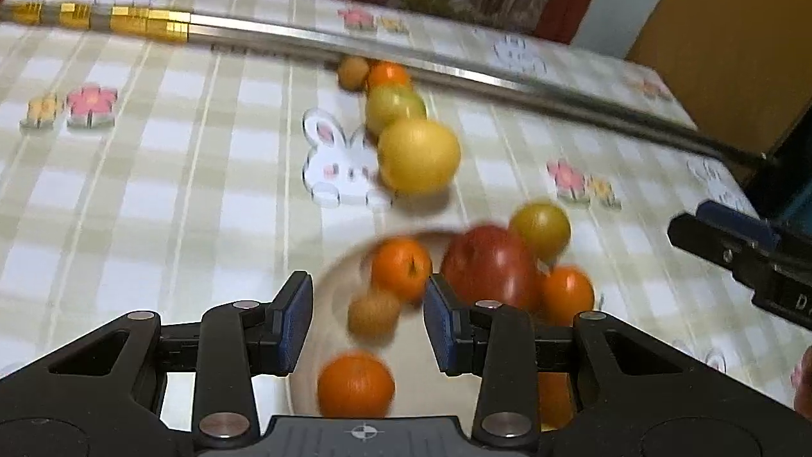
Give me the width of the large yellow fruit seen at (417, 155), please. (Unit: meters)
0.058

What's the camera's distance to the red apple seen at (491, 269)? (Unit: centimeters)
24.4

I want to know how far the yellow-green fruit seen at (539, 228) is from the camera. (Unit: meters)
0.305

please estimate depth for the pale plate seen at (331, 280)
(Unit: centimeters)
25.3

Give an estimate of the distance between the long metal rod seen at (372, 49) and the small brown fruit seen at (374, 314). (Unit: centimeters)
26.1

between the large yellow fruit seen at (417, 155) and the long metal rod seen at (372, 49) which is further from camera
long metal rod

